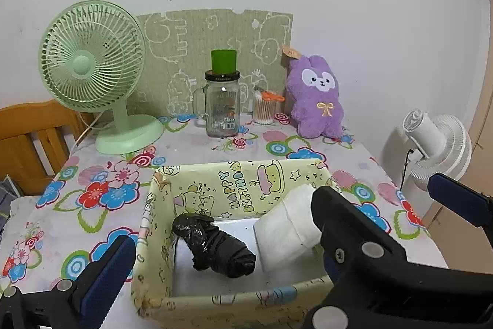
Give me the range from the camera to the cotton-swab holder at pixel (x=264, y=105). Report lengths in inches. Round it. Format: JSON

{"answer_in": 20}

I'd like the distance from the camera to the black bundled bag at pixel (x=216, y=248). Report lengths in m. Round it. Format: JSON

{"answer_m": 0.23}

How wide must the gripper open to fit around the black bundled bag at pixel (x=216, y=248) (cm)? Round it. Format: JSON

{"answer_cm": 5}

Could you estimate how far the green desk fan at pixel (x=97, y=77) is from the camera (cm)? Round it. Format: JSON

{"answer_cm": 31}

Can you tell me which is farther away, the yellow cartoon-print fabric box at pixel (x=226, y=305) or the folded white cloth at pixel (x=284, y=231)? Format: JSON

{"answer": "folded white cloth"}

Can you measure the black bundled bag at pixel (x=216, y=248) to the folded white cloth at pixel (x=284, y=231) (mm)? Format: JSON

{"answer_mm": 74}

